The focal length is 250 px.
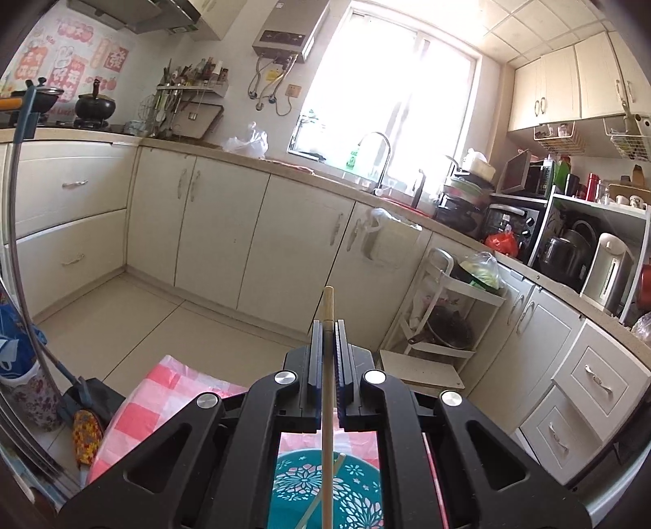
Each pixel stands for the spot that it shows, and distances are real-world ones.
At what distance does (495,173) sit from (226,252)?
1.742 metres

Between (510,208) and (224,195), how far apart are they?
59.92 inches

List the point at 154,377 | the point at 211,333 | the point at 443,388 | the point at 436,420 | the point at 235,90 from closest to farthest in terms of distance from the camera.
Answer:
1. the point at 436,420
2. the point at 154,377
3. the point at 443,388
4. the point at 211,333
5. the point at 235,90

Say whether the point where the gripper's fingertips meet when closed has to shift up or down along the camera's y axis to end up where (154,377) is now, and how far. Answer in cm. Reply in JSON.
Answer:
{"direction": "down", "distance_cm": 14.3}

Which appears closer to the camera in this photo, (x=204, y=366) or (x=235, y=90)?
(x=204, y=366)

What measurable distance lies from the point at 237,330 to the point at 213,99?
4.865 ft

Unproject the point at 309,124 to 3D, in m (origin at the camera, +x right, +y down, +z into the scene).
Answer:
(-0.092, -0.899, 1.425)

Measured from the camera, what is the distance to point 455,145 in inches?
56.59

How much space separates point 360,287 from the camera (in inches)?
44.03

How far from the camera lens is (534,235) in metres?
0.933

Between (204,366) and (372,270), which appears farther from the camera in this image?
(372,270)

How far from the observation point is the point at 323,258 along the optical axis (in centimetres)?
108.4

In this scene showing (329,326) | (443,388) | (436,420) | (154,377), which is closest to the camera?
(436,420)

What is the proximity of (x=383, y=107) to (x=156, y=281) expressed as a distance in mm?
1742

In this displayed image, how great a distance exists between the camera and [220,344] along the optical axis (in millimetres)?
1016

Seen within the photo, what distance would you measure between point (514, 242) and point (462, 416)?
1334 millimetres

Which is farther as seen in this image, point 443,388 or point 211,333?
point 211,333

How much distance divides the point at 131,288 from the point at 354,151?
155.1 centimetres

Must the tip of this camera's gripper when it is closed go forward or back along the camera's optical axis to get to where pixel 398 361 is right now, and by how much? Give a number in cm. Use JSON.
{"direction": "forward", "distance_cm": 76.1}

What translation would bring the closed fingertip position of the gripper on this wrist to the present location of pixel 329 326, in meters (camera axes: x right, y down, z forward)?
(0.003, -0.005, -0.011)

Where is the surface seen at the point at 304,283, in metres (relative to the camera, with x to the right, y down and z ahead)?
(-0.088, 0.082, 1.124)

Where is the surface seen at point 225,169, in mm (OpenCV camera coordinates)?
(-428, -415, 973)

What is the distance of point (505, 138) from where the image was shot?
1.292 metres

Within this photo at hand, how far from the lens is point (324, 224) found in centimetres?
104.1

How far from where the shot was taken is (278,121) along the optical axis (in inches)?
54.52

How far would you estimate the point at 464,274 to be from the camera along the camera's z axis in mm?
908

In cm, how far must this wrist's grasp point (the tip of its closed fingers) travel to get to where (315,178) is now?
94.1
